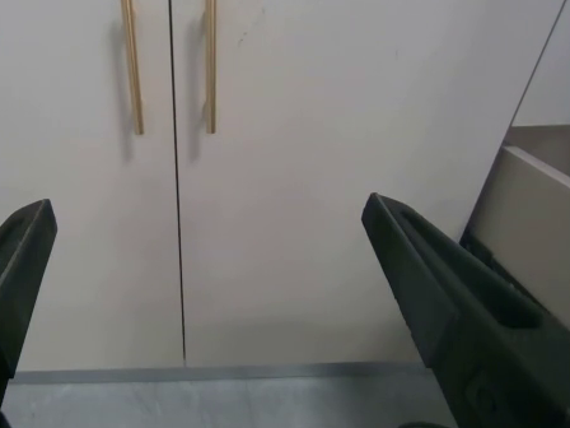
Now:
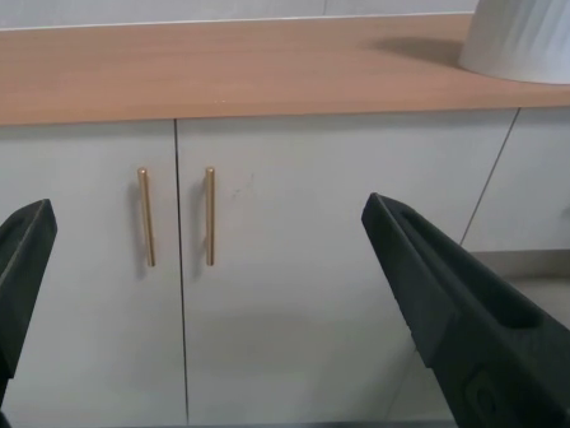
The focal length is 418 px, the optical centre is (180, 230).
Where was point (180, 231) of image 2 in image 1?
[174, 91]
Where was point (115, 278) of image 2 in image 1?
[96, 159]
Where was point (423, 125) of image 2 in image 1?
out of view
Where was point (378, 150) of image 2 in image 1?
out of view
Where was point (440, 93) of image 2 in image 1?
out of view
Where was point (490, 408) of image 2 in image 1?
on the gripper
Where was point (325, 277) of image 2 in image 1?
[346, 162]
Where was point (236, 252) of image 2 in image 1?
[241, 124]
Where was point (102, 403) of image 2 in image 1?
[85, 336]
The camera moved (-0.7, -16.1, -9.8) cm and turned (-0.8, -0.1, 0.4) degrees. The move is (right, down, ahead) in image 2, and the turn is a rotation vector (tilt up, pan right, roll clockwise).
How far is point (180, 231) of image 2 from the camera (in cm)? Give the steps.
Match in image 1: (174, 91)
Lens distortion: small
Corrected for the turn = (174, 91) rotated by (0.8, 0.1, -0.4) degrees = (174, 85)
Parallax in y = 85 - 231 = -146 px
Pixels from centre = 85 - 230 = -145 px
Depth = (focal length × move down - pixels from centre × move ahead) / parallax = (418 × (-16.1) - (-145) × (-9.8)) / (-146) = (-6729.8 - 1421) / (-146) = -8150.8 / (-146) = 55.8 cm
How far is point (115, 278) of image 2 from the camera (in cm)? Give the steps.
Match in image 1: (96, 159)
Lens distortion: small
Corrected for the turn = (96, 159) rotated by (0.8, 0.1, -0.4) degrees = (96, 154)
Parallax in y = 154 - 278 = -124 px
Pixels from centre = 154 - 230 = -76 px
Depth = (focal length × move down - pixels from centre × move ahead) / parallax = (418 × (-16.1) - (-76) × (-9.8)) / (-124) = (-6729.8 - 744.8) / (-124) = -7474.6 / (-124) = 60.3 cm
